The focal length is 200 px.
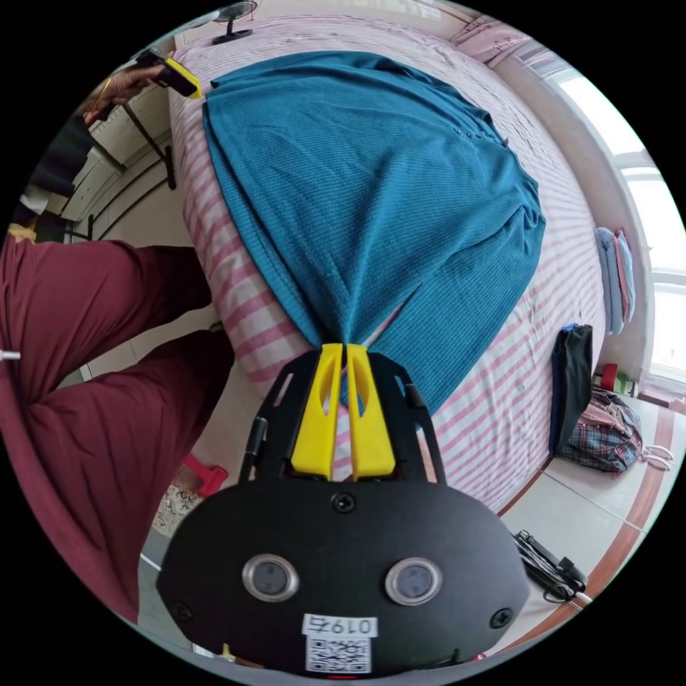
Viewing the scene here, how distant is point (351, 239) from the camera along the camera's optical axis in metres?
0.177

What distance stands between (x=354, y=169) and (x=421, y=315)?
182 mm

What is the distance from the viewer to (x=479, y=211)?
8.05 inches

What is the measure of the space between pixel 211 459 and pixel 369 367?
0.997m

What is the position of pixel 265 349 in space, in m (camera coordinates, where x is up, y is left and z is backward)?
(-0.001, 0.077, -0.185)

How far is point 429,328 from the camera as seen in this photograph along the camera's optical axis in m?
0.216

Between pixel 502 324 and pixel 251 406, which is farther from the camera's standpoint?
pixel 251 406

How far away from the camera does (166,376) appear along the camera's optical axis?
0.212 meters

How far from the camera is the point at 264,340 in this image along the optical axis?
18.3 centimetres

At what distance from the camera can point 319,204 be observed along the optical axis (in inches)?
6.61

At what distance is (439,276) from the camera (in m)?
0.213

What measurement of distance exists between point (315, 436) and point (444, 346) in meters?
0.204

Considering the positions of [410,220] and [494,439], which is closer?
[410,220]

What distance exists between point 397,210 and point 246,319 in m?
0.197

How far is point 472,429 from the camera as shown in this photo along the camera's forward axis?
0.825ft

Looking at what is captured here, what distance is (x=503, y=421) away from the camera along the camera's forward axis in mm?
267

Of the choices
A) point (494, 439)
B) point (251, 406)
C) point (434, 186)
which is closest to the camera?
point (434, 186)

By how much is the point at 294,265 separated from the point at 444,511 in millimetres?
192

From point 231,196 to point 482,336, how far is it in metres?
0.344

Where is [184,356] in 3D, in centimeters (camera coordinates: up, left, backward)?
(-1.4, 27.0, -27.3)

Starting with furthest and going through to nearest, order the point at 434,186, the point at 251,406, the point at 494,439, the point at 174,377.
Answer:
the point at 251,406
the point at 494,439
the point at 174,377
the point at 434,186

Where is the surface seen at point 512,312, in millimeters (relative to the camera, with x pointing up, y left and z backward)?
(58, -269, -253)
